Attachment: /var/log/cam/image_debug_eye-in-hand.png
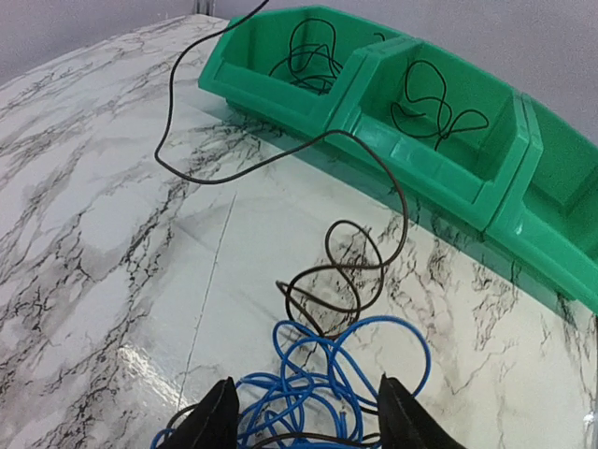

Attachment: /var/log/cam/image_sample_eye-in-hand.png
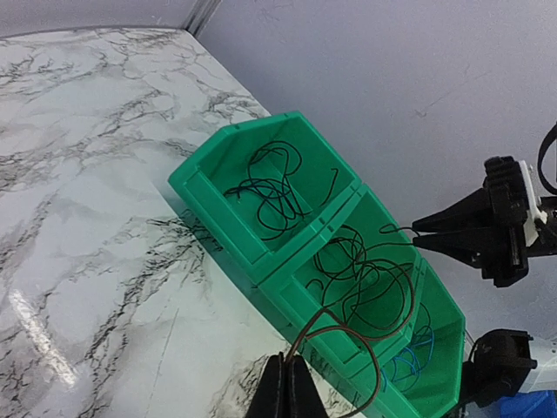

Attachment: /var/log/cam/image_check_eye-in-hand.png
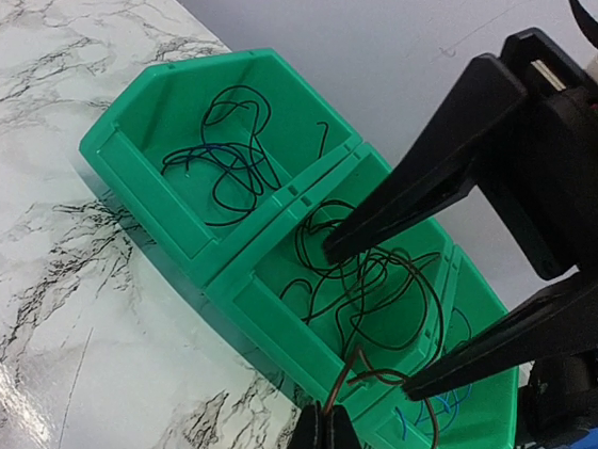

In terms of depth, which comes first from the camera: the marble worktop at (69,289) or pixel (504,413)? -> The marble worktop at (69,289)
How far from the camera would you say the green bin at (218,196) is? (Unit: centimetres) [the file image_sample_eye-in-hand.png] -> ~24.2 cm
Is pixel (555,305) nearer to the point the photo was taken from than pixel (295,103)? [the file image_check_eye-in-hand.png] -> Yes
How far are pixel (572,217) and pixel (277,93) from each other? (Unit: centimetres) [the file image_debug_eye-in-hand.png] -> ~30.6 cm
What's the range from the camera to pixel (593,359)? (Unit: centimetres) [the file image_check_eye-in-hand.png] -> ~23.1 cm
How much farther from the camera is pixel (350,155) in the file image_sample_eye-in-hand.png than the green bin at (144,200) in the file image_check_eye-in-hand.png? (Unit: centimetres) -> 29.0 cm
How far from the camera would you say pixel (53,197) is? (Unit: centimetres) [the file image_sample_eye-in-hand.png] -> ~18.9 cm
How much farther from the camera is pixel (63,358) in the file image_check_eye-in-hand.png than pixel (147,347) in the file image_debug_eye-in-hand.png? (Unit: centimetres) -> 2.7 cm
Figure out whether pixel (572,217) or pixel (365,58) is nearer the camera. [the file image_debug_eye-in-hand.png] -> Pixel (365,58)
